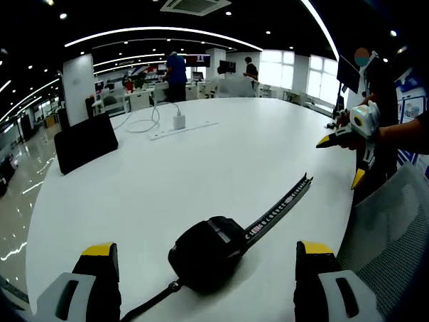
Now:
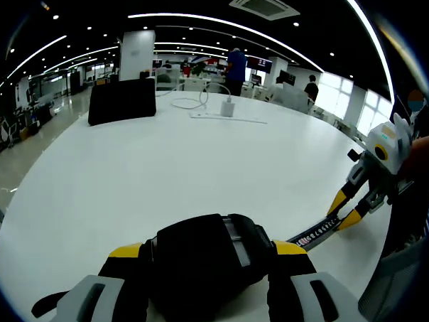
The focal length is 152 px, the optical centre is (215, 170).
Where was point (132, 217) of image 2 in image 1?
[143, 241]
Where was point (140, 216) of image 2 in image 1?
[149, 239]
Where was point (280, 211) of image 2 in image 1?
[248, 199]
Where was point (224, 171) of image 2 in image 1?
[195, 182]
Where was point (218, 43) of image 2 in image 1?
[154, 49]
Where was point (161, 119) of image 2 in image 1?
[126, 150]
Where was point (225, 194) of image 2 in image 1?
[202, 200]
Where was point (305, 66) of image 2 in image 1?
[243, 50]
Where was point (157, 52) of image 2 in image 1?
[97, 74]
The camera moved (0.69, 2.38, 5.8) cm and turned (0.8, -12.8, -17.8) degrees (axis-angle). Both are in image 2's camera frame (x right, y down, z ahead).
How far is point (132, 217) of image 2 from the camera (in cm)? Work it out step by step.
Match in image 1: (143, 241)
Lens distortion: too large to triangulate
Depth ~ 15.1 cm
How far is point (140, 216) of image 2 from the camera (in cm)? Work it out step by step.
Match in image 1: (149, 239)
Lens distortion: too large to triangulate
Depth ~ 15.5 cm
